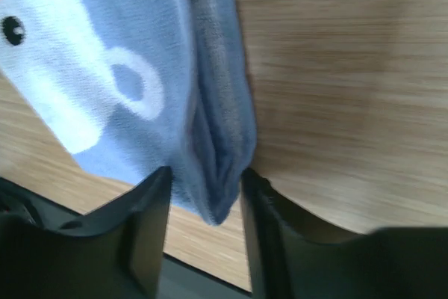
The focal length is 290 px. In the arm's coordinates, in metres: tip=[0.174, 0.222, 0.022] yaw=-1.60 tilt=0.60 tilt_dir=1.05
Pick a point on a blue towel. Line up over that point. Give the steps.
Blue towel: at (122, 50)
Going straight down, the gripper lands at: (204, 174)
Gap right in the picture ≈ -0.037 m
Gap up in the picture ≈ 0.060 m
Picture right, in the arm's axes = (cos(yaw), sin(yaw)) = (cos(-1.60), sin(-1.60)) = (-0.029, -1.000)
Picture up, in the arm's axes = (-sin(yaw), cos(yaw)) = (1.000, -0.029)
Move = gap right · picture right + gap up · picture up = -0.037 · (-0.029, -1.000) + 0.060 · (1.000, -0.029) = (0.061, 0.035) m
Target = tip + move = (0.174, 0.222) + (0.061, 0.035) = (0.235, 0.257) m
Distance to move = √(0.061² + 0.035²) = 0.070 m
Lined up already (within 0.02 m)? 0.070 ≥ 0.02, so no
